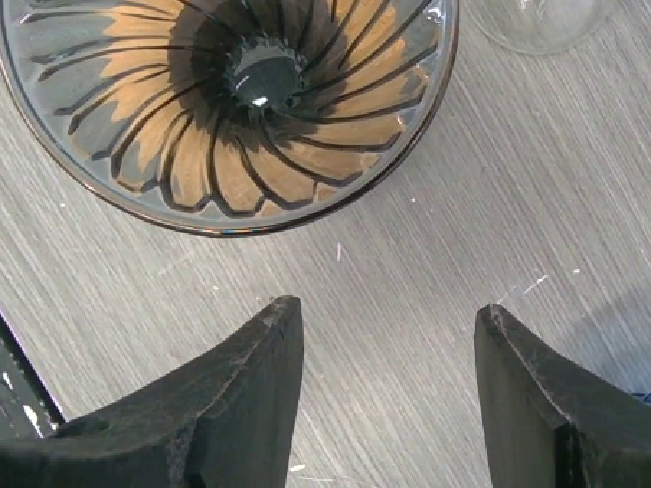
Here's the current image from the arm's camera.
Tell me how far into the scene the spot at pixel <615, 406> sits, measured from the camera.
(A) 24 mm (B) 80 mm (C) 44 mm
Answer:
B
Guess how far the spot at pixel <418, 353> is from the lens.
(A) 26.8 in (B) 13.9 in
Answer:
B
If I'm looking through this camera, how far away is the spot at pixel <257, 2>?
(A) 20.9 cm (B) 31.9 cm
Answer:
A
